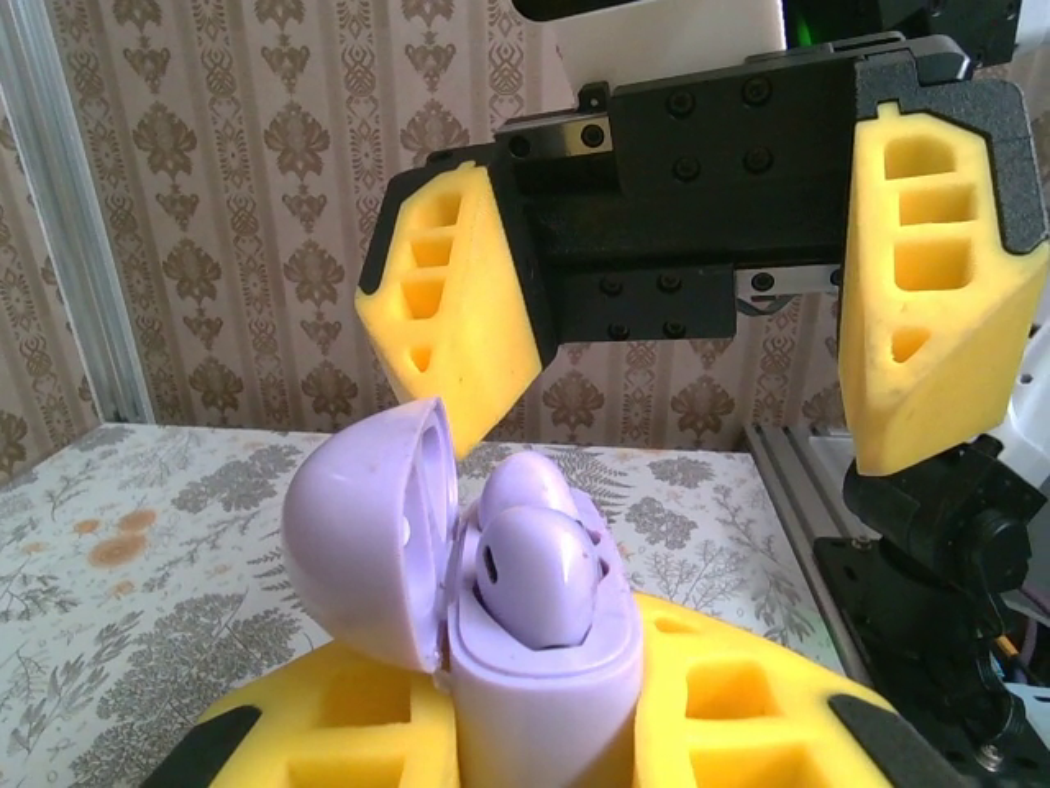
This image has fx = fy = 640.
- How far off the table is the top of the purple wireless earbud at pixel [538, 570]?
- 27.6 cm
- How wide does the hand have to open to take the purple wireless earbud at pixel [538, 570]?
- 1.3 cm
